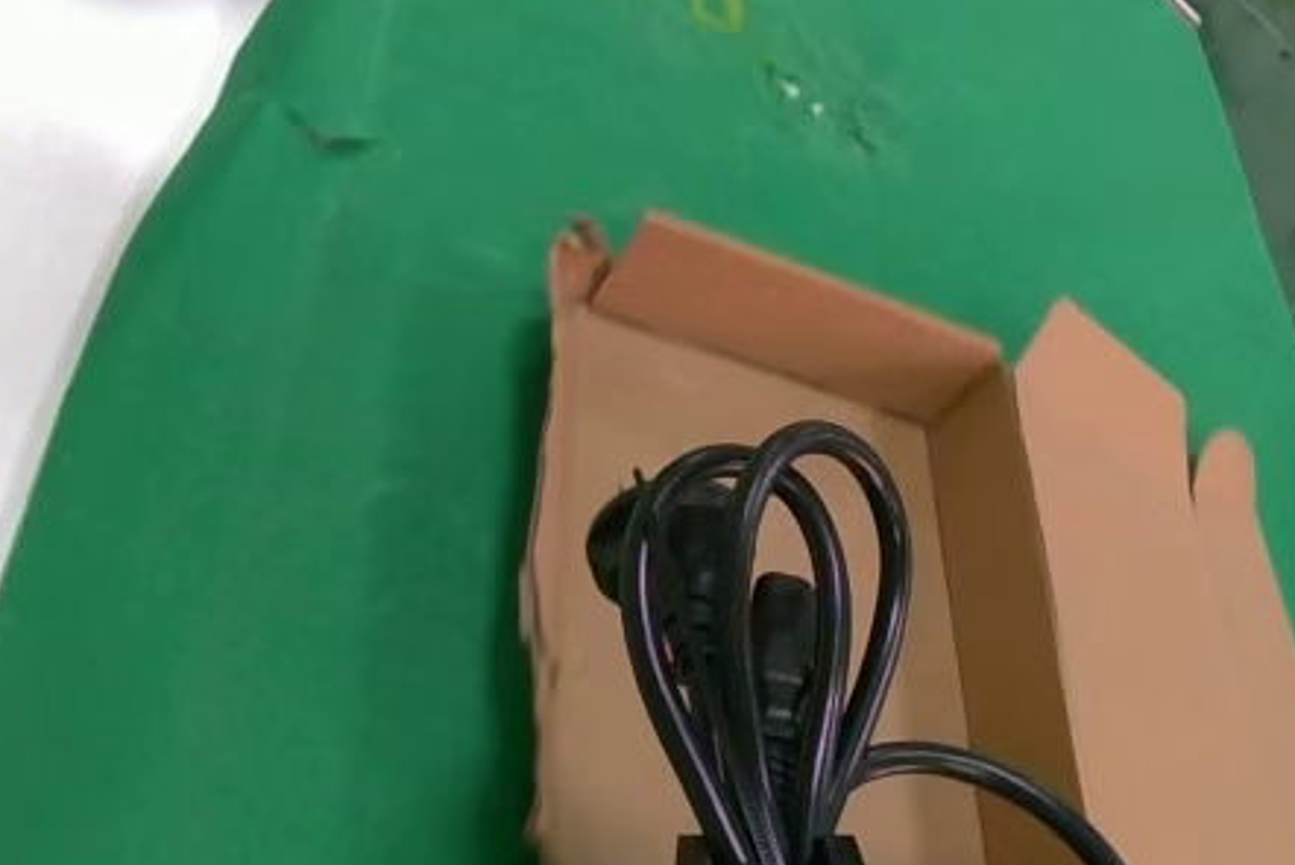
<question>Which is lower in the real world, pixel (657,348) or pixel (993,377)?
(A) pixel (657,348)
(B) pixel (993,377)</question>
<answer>A</answer>
